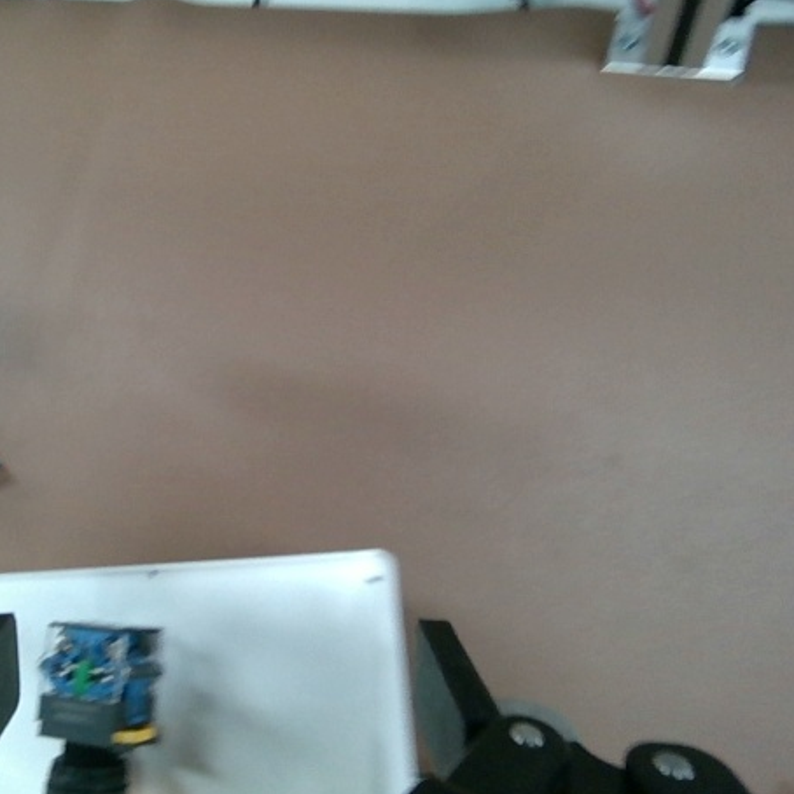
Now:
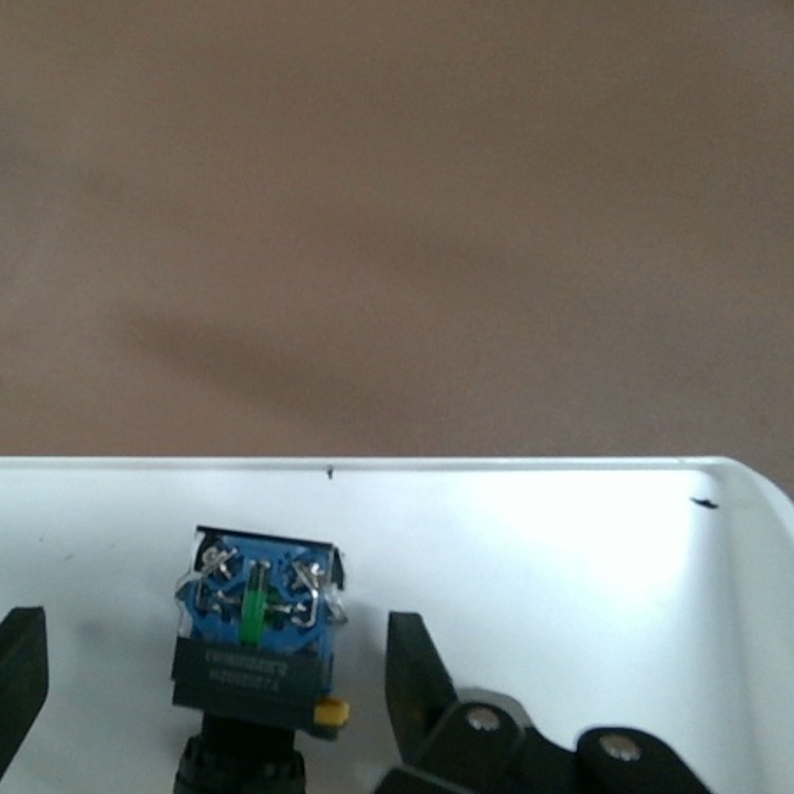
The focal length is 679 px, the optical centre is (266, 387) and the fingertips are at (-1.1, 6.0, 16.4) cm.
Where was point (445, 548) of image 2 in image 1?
[223, 620]
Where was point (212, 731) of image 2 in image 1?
[64, 751]
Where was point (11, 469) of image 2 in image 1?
out of view
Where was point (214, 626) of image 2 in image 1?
[60, 686]
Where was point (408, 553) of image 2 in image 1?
[200, 624]
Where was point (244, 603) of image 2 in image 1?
[76, 670]
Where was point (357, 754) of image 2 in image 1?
[177, 757]
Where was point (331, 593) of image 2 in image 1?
[130, 659]
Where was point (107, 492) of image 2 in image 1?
[24, 597]
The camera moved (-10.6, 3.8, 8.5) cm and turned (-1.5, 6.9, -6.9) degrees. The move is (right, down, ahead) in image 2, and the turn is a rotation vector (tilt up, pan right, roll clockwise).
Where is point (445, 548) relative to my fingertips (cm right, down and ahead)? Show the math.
Match in image 1: (223, 620)
Lens distortion: small
Corrected for the turn = (223, 620) rotated by (1.5, -6.9, 6.9) degrees = (114, 592)
Disparity in x = 114 - 445 = -331 px
Pixels from centre = 114 - 266 = -152 px
Depth = (focal length * move right - pixels from centre * move ahead) / disparity = (679 * (-10.6) - (-152) * 8.5) / (-331) = (-7197.4 - (-1292)) / (-331) = -5905.4 / (-331) = 17.8 cm
Right of the camera = (x - centre x) * depth / focal length = (445 - 266) * 17.8 / 679 = 4.7 cm
Down from the camera = (y - centre y) * depth / focal length = (548 - 387) * 17.8 / 679 = 4.2 cm
Offset = (right, down, depth) - fingertips = (4.7, 4.2, 17.8) - (-1.1, 6.0, 16.4) = (5.8, -1.8, 1.4) cm
Is that point where the fingertips would close? no
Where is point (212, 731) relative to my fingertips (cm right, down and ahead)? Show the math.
Match in image 1: (64, 751)
Lens distortion: small
Corrected for the turn = (64, 751) rotated by (1.5, -6.9, 6.9) degrees = (-69, 713)
Disparity in x = -69 - 212 = -281 px
Pixels from centre = -69 - 266 = -335 px
Depth = (focal length * move right - pixels from centre * move ahead) / disparity = (679 * (-10.6) - (-335) * 8.5) / (-281) = (-7197.4 - (-2847.5)) / (-281) = -4349.9 / (-281) = 15.5 cm
Right of the camera = (x - centre x) * depth / focal length = (212 - 266) * 15.5 / 679 = -1.2 cm
Down from the camera = (y - centre y) * depth / focal length = (731 - 387) * 15.5 / 679 = 7.9 cm
Offset = (right, down, depth) - fingertips = (-1.2, 7.9, 15.5) - (-1.1, 6.0, 16.4) = (-0.1, 1.9, -0.9) cm
Is that point where the fingertips would close? no
